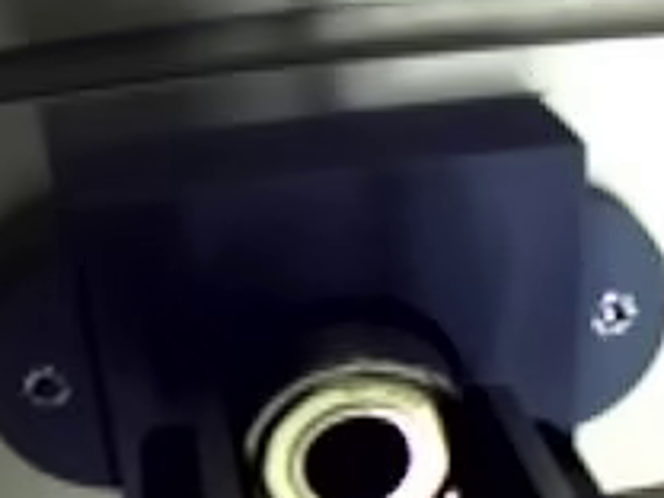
Q: Tell me the distance from the camera to the screw near [611, 304]. Answer in mm. Leave out the unit.
A: 202
Q: distance camera the bearing near [359, 454]
Answer in mm. Leave out the unit.
A: 179
Q: How far into the scene is pixel [416, 486], counting from the camera, in mm? Leave out the unit.
A: 177
